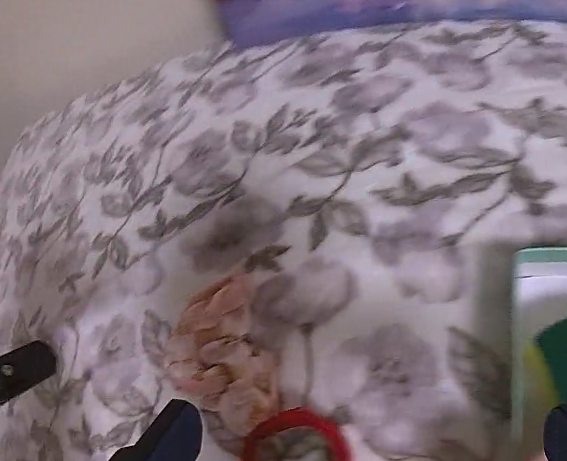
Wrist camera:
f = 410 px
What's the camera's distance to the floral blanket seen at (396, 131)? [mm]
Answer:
268
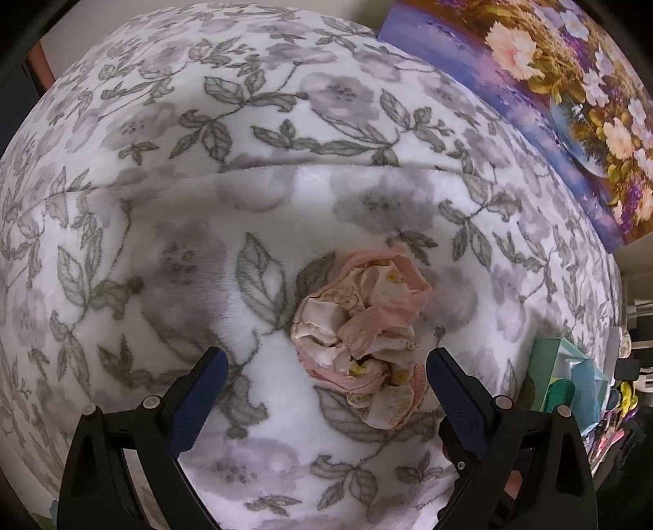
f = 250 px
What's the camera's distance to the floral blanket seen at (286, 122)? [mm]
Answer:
149
